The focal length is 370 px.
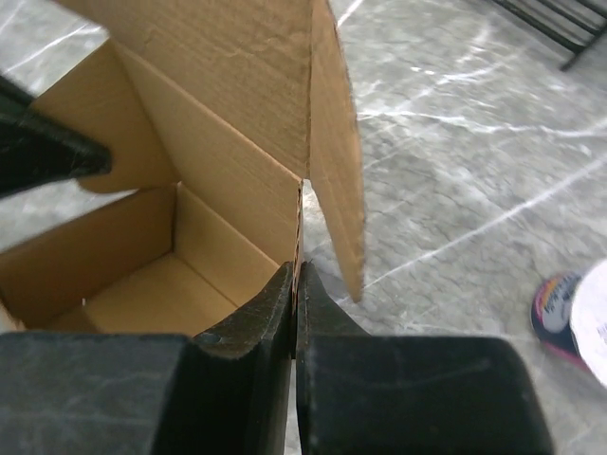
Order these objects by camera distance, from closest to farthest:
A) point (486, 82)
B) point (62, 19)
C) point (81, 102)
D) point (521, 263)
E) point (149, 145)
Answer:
point (81, 102), point (149, 145), point (521, 263), point (486, 82), point (62, 19)

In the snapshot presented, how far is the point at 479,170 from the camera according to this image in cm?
26.2

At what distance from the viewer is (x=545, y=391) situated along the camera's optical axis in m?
0.237

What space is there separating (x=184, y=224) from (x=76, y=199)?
10.7cm

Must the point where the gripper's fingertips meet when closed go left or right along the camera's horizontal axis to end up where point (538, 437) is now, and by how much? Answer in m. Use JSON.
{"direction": "right", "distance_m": 0.023}

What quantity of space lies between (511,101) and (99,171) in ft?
0.889

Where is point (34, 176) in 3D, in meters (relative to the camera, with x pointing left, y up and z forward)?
(0.122, 0.022, 0.163)

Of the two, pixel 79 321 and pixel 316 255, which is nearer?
pixel 79 321

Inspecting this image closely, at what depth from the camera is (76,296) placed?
0.205 m

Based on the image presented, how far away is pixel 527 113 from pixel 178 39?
9.77 inches

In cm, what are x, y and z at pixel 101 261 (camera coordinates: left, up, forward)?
(11.7, -2.0, 20.7)

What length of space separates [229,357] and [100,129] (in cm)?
16.6

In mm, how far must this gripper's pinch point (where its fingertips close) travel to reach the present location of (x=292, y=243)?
19

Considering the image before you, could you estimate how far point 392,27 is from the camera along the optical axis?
0.282m

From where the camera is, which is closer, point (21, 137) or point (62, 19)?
point (21, 137)

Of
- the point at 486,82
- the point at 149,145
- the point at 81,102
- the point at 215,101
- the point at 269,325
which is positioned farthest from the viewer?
the point at 486,82

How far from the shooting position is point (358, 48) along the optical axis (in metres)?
0.281

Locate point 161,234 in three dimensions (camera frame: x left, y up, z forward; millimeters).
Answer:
(94, -6, 234)

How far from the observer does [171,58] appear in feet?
0.421

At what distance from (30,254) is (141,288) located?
0.070 m

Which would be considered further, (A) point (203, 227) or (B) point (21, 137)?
(A) point (203, 227)

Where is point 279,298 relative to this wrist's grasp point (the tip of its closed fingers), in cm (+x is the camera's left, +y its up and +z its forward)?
(0.3, -0.2, -4.6)

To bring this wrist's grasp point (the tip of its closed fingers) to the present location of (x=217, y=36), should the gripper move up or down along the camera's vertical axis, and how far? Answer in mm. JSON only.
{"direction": "up", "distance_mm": 71}

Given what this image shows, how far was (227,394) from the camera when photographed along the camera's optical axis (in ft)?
0.156

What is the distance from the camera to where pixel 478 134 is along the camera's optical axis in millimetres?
266

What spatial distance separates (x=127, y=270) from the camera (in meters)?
0.227

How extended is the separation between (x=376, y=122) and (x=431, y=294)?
127mm
